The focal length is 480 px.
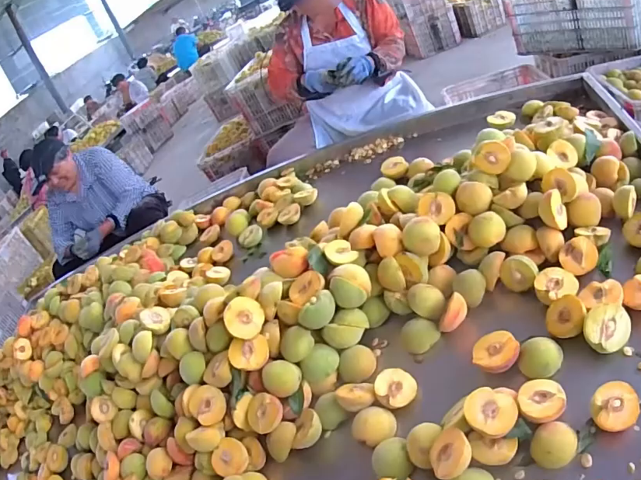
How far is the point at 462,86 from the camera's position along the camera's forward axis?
5.403 feet

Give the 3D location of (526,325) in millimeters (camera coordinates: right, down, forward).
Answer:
(309, 126, 664)

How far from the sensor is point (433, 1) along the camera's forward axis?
2.831 m

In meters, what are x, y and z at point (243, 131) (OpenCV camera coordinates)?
(-0.417, -0.563, 2.438)

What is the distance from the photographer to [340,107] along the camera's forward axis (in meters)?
1.616

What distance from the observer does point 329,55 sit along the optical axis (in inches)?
59.06

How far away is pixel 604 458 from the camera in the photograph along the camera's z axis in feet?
1.428

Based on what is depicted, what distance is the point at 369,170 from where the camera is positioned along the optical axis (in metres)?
1.272

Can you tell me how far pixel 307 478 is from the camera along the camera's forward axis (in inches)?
25.65

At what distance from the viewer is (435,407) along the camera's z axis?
0.639m

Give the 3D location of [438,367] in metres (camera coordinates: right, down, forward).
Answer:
(0.174, 0.191, 0.684)

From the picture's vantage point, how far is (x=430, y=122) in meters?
1.229
